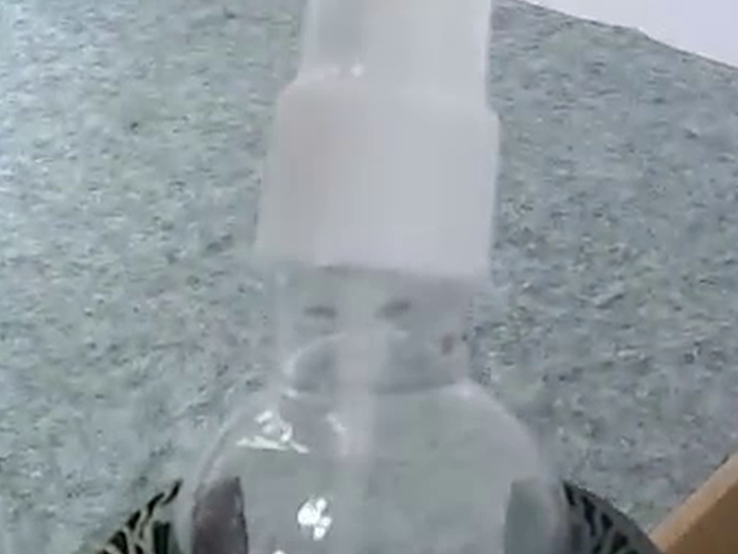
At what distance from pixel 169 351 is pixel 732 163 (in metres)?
0.203

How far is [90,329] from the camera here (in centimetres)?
30.4

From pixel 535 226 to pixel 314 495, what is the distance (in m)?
0.227

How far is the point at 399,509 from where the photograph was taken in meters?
0.110

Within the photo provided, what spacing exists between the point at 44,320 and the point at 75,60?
16.5cm

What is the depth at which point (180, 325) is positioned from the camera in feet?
0.993

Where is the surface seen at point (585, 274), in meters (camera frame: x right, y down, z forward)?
(0.068, -0.001, 0.307)

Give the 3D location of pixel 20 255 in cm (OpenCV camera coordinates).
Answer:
(-11.4, -0.7, 33.3)

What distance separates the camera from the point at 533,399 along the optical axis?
0.271 meters

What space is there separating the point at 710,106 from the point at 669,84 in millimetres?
21

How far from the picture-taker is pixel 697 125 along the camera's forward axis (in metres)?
0.361

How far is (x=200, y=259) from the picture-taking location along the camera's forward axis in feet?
1.067

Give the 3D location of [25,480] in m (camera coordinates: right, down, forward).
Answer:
(-0.090, 0.053, 0.263)

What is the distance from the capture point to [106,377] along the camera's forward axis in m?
0.289

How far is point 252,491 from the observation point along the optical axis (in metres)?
0.112

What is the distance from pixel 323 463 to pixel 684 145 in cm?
27.7

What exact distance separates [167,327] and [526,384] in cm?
11.0

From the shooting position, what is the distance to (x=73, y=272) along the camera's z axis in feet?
1.063
